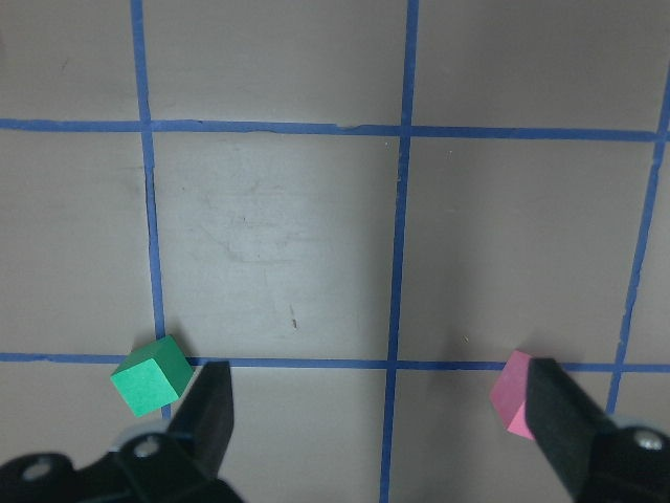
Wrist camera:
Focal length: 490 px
- pink cube position in the image: 514,393
